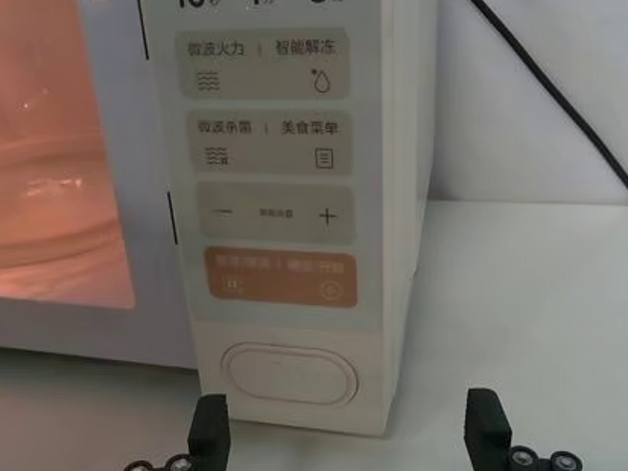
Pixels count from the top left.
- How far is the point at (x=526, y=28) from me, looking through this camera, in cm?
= 44.1
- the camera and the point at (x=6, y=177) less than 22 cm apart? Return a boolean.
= false
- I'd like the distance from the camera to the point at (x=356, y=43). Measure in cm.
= 18.4
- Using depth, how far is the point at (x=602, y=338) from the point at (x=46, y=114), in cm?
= 50.2
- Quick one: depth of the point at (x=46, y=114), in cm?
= 56.0
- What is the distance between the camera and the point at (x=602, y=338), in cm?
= 32.9
